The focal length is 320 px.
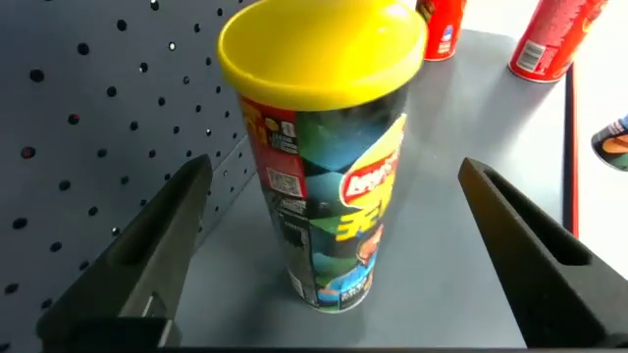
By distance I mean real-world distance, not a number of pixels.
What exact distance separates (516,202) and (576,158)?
30.7cm

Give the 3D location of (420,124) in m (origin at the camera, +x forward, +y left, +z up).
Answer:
(0.378, -0.126, 0.068)

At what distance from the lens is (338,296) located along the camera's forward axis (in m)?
0.22

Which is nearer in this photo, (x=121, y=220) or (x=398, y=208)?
(x=121, y=220)

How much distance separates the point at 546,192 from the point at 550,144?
7.0cm

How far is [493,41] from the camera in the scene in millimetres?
479

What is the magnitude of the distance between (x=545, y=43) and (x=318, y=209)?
16.05 inches

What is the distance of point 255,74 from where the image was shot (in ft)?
0.32

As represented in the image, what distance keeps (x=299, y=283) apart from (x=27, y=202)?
161 mm

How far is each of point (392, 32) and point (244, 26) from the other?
49mm

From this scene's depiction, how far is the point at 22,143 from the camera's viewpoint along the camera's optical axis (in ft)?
0.49

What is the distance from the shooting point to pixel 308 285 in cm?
21.5

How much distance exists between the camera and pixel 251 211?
32.1 centimetres

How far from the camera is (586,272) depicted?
7.5cm

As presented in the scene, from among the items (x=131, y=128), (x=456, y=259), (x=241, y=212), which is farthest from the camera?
(x=241, y=212)

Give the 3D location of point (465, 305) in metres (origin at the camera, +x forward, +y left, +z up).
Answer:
(0.244, -0.116, -0.095)

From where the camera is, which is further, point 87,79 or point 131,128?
point 131,128

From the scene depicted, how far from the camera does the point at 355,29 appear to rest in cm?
10.4

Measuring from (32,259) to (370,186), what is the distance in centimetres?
18.1

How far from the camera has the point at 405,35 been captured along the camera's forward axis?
102 millimetres

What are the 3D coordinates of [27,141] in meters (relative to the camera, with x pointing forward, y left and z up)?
(0.150, 0.135, 0.019)

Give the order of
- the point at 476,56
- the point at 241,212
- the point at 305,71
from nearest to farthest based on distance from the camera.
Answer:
the point at 305,71 < the point at 241,212 < the point at 476,56

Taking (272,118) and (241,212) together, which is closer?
(272,118)
